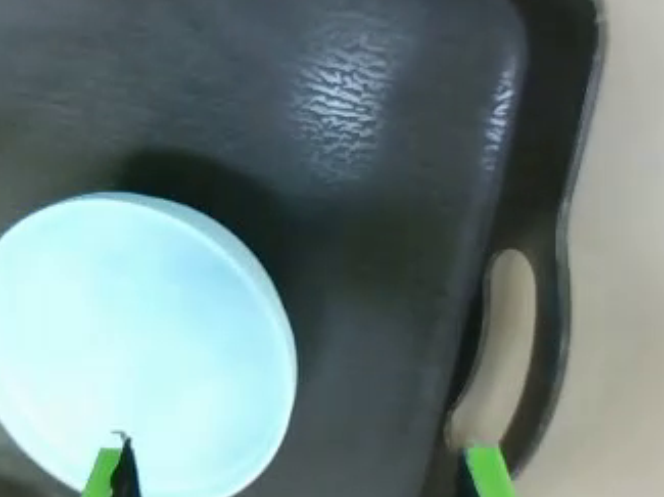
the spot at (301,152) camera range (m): 0.256
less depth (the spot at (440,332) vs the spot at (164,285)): spot at (164,285)
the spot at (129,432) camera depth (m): 0.239
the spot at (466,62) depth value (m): 0.239
